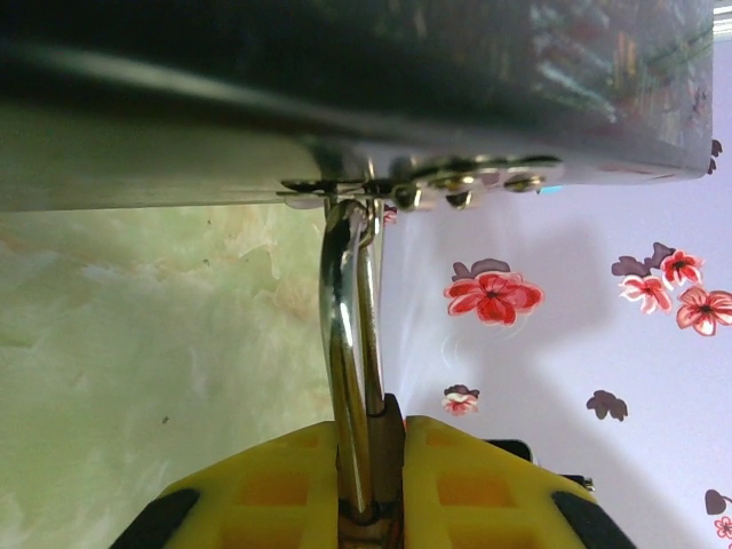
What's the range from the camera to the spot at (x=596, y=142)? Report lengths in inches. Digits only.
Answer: 2.4
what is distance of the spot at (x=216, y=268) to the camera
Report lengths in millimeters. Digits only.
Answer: 220
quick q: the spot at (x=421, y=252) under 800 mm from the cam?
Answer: Yes
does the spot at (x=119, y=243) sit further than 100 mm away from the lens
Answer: Yes
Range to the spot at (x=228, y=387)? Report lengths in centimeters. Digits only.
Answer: 22.9
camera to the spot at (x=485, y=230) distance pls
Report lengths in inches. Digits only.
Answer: 23.8
